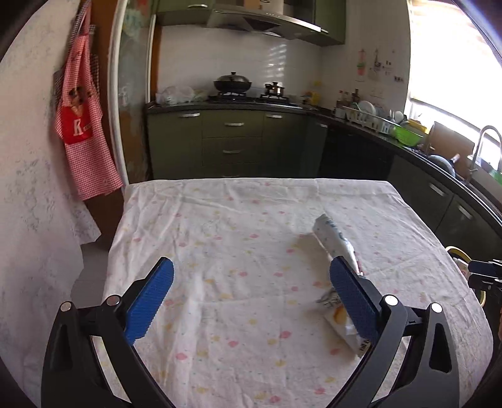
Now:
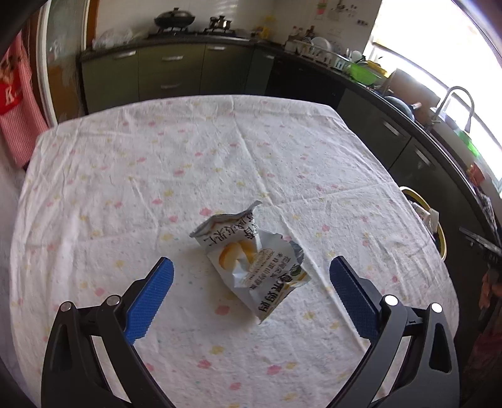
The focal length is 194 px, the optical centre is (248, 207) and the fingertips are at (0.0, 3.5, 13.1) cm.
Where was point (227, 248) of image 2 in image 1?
[339, 309]
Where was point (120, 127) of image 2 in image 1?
[225, 201]
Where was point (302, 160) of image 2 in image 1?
[375, 238]
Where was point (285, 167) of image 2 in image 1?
[365, 246]
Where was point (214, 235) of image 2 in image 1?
[332, 301]
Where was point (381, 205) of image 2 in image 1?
[432, 268]
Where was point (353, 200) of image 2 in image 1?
[413, 267]
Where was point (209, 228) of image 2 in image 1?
[328, 296]
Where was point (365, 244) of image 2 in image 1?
[421, 300]
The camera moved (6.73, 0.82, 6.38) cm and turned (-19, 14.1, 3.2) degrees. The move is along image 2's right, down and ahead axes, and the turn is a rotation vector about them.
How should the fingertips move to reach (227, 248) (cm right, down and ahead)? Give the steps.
Match in image 1: (339, 309)
Lens distortion: too large to triangulate
Depth ≈ 13.9 cm
Right of the camera = (x - centre x) × depth / focal length = (227 - 248) × 13.9 / 194 = -1.5 cm
Down from the camera = (y - centre y) × depth / focal length = (248 - 207) × 13.9 / 194 = 2.9 cm
From the fingertips = (right, down, depth) - fingertips = (-1.5, 2.9, 13.9) - (0.0, 3.5, 13.1) = (-1.5, -0.6, 0.8) cm
Would closing now pinch that exact spot? maybe
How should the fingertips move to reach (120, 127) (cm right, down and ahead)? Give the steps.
Match in image 1: (225, 201)
Lens distortion: too large to triangulate
Depth ≈ 21.3 cm
Right of the camera ≈ -18.2 cm
Down from the camera ≈ -11.2 cm
From the fingertips = (right, down, depth) - fingertips = (-18.2, -11.2, 21.3) - (0.0, 3.5, 13.1) = (-18.2, -14.7, 8.2) cm
Would closing now pinch that exact spot? no
